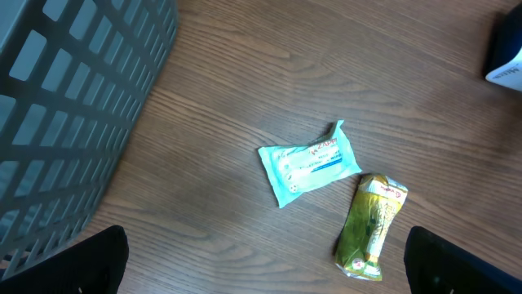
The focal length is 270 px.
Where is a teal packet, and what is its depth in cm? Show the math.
Location: (303, 167)
Edge pixels: (269, 178), (350, 147)
Size in the image = sqrt((350 - 269)^2 + (178 - 147)^2) = 87 px
Actual size: about 12.3 cm
Distance from the camera = focal length * actual size / size in the image = 270 * 12.3 / 87 = 38.2 cm
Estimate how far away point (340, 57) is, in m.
0.394
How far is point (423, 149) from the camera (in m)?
0.399
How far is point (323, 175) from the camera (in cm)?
35.4
